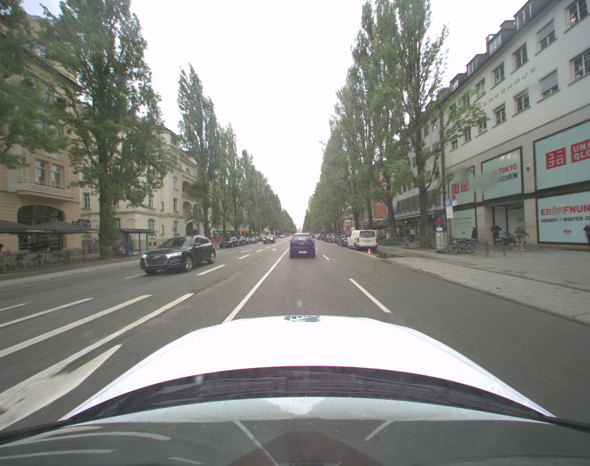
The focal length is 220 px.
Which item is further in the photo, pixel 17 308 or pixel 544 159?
pixel 544 159

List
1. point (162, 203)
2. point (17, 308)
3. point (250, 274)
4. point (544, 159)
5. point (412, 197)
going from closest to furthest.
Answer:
point (17, 308) → point (250, 274) → point (544, 159) → point (412, 197) → point (162, 203)

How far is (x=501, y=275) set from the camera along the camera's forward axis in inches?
285

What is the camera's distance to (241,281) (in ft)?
23.8

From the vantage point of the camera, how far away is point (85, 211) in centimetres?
3247

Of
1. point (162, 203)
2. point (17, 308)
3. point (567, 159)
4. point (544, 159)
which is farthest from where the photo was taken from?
point (162, 203)

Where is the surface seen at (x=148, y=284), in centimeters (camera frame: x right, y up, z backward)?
(-505, -174, -739)

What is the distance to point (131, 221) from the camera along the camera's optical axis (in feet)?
103

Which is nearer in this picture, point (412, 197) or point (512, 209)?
point (512, 209)

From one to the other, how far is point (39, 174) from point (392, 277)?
29.8 metres

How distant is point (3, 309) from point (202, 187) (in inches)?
1373

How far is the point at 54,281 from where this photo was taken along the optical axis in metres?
9.12

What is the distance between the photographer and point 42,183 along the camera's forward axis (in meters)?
20.0

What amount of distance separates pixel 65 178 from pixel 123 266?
662 inches

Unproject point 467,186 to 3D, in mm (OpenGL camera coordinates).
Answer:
(17314, 4536, -22646)

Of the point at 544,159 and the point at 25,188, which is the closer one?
the point at 544,159

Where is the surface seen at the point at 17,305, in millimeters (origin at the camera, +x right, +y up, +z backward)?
(-7150, -1837, -5597)

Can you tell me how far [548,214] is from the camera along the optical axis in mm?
15357

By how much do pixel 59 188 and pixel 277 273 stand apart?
2660 centimetres

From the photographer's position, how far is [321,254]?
16.5 meters

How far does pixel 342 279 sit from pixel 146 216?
36.6m

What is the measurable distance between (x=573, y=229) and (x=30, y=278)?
29.3m

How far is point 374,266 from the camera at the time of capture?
9.93 meters
